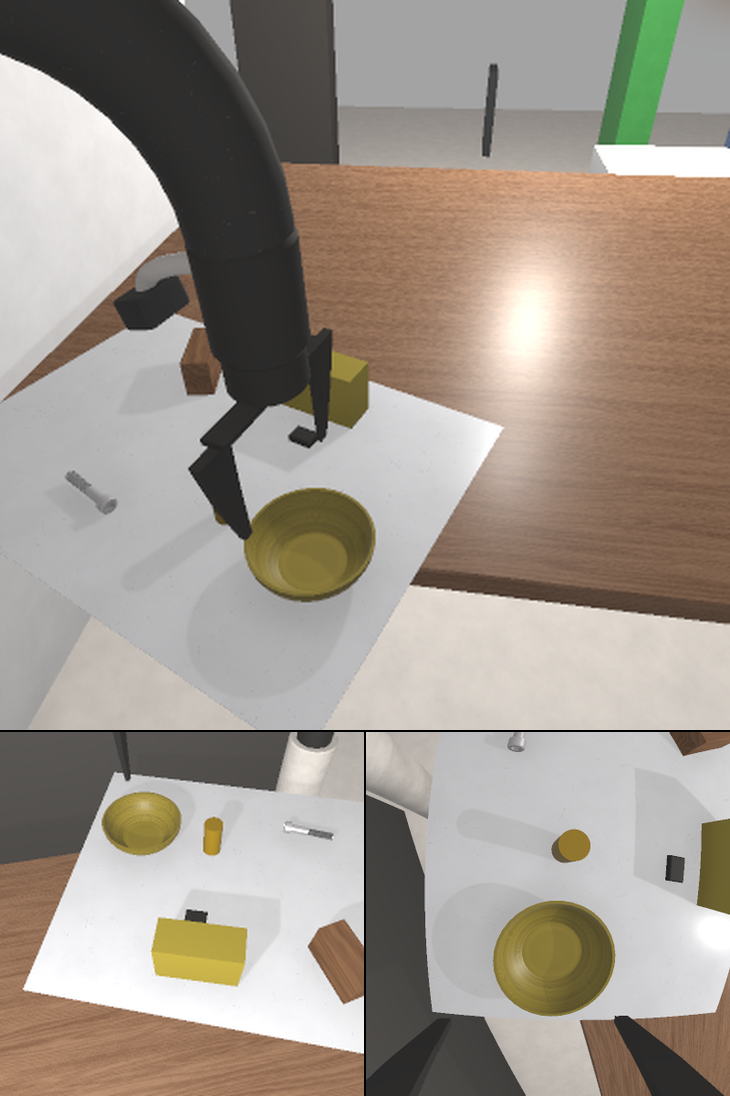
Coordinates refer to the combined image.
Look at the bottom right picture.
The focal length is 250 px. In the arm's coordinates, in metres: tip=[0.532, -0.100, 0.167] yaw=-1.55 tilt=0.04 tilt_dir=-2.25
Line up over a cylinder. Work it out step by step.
Cylinder: at (571, 846)
Where the gripper would land: (528, 954)
Offset right in the picture ~ 0.036 m
Offset up in the picture ~ 0.109 m
Picture right, in the arm's axes = (cos(yaw), sin(yaw)) = (cos(-1.55), sin(-1.55)) = (0.021, -1.000)
Picture up, in the arm's axes = (-sin(yaw), cos(yaw)) = (1.000, 0.021)
Move = offset right * picture right + offset up * picture up = 0.036 * (0.021, -1.000) + 0.109 * (1.000, 0.021) = (0.110, -0.034) m
New position = tip + move = (0.532, -0.100) + (0.110, -0.034) = (0.642, -0.134) m
Distance to move = sqrt(0.110**2 + (-0.034)**2) = 0.115 m
Lined up before the move (within 0.02 m)? 0.115 >= 0.02, so no
